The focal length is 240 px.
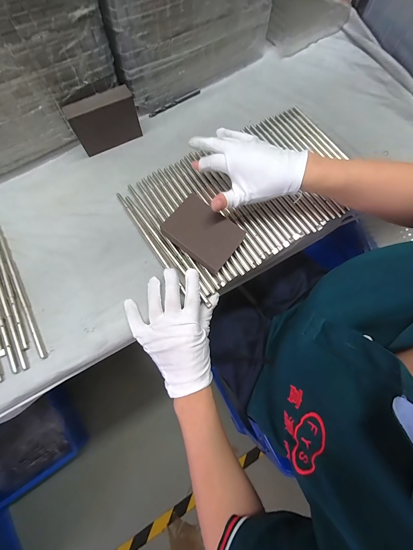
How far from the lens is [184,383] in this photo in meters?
0.294

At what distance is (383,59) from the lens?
0.435 meters

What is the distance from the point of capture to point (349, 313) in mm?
233

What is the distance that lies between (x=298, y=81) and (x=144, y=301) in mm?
487

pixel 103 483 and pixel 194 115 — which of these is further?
pixel 103 483

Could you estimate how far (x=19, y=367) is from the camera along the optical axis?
297mm

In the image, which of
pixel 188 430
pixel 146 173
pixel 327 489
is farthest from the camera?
pixel 146 173

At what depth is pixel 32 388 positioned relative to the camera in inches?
11.60

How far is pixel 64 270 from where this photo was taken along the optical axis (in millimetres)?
338

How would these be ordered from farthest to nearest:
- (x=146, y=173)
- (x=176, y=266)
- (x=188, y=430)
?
(x=146, y=173)
(x=176, y=266)
(x=188, y=430)

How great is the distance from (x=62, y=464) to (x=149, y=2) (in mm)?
1212

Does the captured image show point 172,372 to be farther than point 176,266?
No

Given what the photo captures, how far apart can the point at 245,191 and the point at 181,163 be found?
0.146m

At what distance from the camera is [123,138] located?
0.394 metres

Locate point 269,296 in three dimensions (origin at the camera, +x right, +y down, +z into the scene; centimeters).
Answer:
(13.7, 4.7, 51.7)

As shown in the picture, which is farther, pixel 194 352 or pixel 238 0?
pixel 238 0

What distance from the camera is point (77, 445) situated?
32.48 inches

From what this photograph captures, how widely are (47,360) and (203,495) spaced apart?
0.799 ft

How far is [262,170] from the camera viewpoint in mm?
294

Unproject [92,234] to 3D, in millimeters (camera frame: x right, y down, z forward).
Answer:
(-170, -61, 355)

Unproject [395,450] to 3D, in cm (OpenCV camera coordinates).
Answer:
(11.5, 10.7, 14.4)

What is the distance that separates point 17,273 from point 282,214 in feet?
1.281

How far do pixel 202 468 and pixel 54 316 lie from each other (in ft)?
0.863
